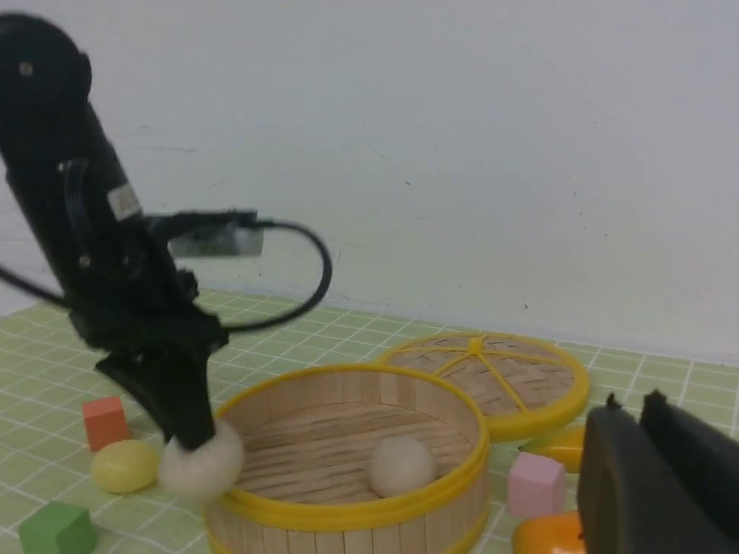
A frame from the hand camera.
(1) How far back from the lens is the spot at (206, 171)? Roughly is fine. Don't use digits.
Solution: one thousand two millimetres
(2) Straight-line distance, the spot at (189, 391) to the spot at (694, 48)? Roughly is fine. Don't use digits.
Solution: five hundred sixty millimetres
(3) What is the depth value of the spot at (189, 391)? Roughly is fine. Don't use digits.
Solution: four hundred millimetres
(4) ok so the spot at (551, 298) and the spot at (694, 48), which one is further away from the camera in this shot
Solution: the spot at (551, 298)
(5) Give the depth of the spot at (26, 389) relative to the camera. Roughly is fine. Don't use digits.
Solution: seven hundred fifty-four millimetres
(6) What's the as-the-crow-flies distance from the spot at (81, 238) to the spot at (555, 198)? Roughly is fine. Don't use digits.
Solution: five hundred forty-nine millimetres
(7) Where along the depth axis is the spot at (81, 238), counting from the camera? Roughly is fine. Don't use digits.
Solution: three hundred fifty-two millimetres
